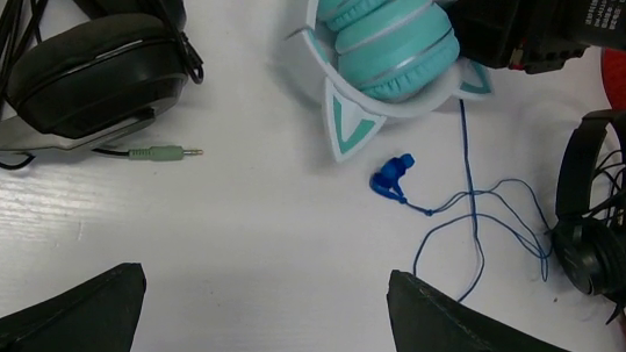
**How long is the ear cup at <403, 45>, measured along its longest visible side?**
roughly 7.7 centimeters

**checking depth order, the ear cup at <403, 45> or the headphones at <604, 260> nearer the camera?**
the ear cup

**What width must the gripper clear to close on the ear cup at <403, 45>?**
roughly 5.5 centimeters

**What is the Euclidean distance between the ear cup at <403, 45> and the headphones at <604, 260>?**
roughly 25.7 centimeters

